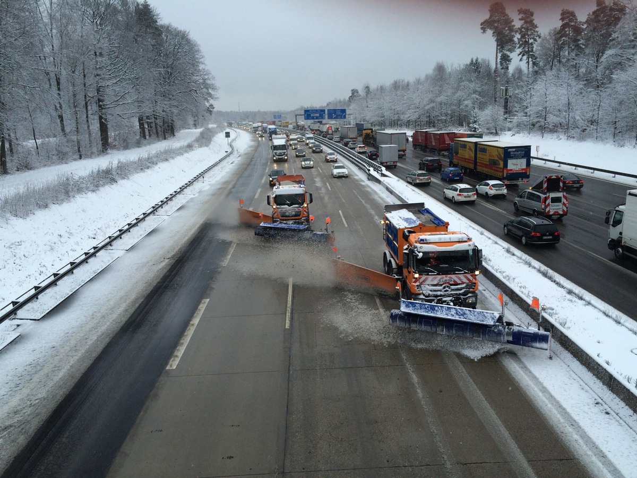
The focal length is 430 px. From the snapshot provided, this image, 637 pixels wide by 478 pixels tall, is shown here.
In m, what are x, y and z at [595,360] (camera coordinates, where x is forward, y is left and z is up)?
(8.98, -5.79, -2.53)

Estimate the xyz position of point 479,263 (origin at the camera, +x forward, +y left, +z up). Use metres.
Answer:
(11.66, -4.35, -0.65)

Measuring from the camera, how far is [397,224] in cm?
1421

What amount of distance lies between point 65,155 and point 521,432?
137ft

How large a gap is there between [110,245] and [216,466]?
617 inches

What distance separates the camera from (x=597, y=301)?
1377cm

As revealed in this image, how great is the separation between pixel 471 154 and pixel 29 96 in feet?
122

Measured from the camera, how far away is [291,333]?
11578 millimetres

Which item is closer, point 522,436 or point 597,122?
point 522,436

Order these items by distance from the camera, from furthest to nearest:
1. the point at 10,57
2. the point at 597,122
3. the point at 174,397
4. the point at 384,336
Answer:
1. the point at 597,122
2. the point at 10,57
3. the point at 384,336
4. the point at 174,397

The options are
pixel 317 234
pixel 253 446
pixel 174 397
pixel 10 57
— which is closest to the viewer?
pixel 253 446

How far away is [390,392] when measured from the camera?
29.3 feet

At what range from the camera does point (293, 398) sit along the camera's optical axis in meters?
8.82

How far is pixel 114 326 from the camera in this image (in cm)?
1220

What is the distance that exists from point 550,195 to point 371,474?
22429mm

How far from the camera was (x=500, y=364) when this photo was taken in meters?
10.0

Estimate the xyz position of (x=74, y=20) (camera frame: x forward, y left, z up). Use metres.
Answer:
(41.50, 23.53, 21.02)

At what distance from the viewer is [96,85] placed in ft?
139

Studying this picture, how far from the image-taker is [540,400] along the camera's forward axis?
339 inches

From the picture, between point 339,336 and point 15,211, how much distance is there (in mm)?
16054

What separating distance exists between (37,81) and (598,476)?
39810mm

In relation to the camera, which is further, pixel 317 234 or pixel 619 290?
pixel 317 234

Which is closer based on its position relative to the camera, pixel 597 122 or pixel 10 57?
pixel 10 57
